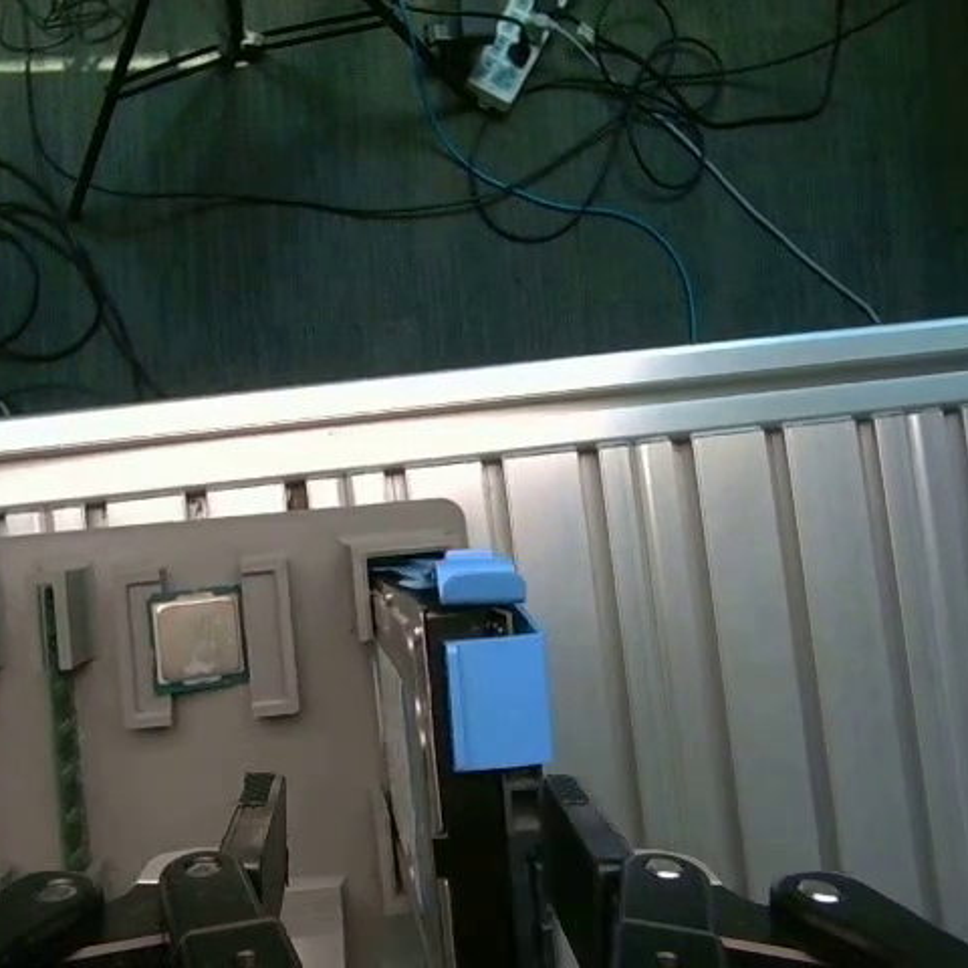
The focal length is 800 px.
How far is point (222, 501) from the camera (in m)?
0.317
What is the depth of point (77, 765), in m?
0.299
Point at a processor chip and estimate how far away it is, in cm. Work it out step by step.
Location: (198, 650)
Endpoints: (194, 591), (202, 688)
Size in pixels = sqrt((202 - 194)^2 + (688 - 591)^2) = 97 px
Real size ≈ 3.6 cm
Distance = focal length * real size / size in pixels = 800 * 3.6 / 97 = 29.7 cm
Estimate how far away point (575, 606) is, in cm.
32.2
